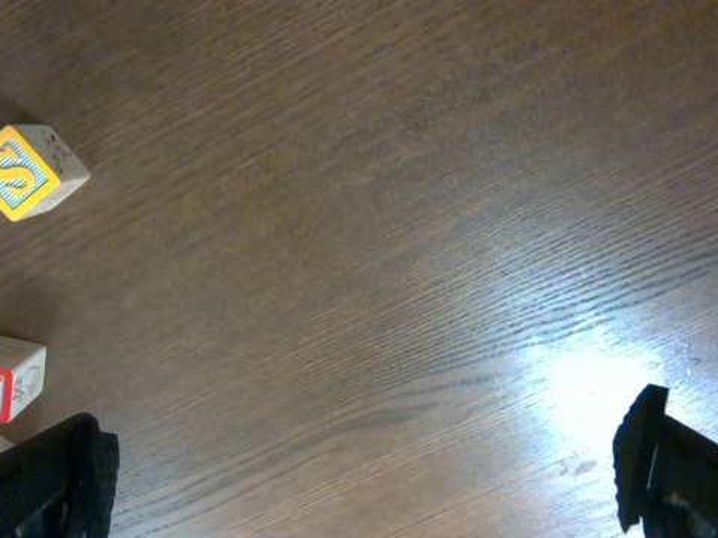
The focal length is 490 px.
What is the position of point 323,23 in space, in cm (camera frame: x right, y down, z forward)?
(-1.6, -11.4, 22.2)

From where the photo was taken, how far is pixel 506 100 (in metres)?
0.239

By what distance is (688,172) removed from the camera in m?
0.257

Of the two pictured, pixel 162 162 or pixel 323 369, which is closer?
pixel 162 162

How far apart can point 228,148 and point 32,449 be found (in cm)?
18.5

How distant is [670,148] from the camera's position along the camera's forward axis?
0.252 meters

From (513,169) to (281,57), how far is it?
127mm

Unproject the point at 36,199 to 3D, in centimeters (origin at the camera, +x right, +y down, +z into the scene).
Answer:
(-14.0, -3.0, 20.5)

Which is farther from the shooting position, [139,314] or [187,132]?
[139,314]

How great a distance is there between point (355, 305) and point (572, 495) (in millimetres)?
192

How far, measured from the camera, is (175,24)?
21.7 centimetres

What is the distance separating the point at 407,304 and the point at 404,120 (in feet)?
0.314

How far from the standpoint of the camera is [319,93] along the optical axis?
0.757 feet

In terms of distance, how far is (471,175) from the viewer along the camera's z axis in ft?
0.813

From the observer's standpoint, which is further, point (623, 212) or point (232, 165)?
point (623, 212)

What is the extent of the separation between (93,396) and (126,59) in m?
0.180

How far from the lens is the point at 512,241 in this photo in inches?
10.22

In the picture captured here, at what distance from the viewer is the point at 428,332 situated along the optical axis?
0.271 meters

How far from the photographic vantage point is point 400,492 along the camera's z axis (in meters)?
0.300

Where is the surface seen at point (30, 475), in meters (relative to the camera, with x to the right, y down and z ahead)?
(-0.048, 0.030, 0.068)

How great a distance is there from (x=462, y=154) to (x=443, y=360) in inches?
4.49
